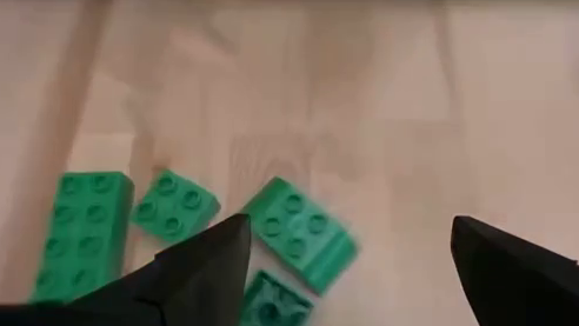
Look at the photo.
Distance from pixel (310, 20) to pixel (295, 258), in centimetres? 17.4
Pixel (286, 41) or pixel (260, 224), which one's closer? pixel (260, 224)
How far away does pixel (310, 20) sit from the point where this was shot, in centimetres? 27.4
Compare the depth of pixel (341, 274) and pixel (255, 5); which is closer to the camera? pixel (341, 274)
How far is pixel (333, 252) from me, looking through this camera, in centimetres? 18.7
